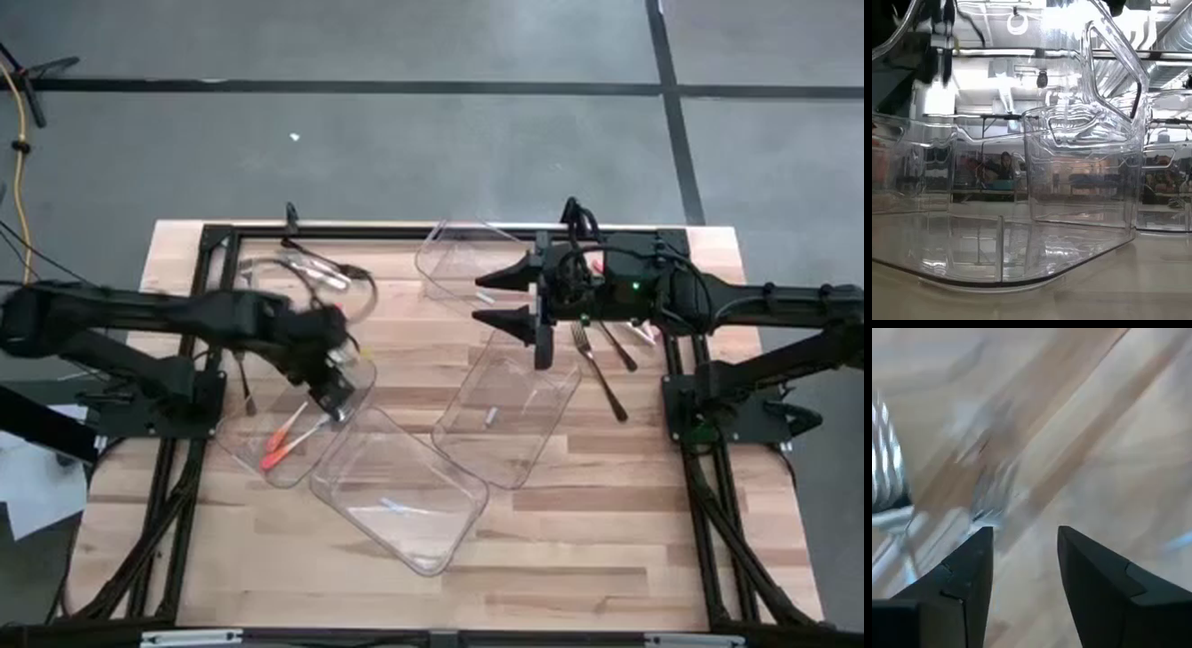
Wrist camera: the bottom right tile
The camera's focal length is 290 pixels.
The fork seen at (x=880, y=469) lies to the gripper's left.
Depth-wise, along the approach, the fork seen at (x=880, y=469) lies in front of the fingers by 9 centimetres.
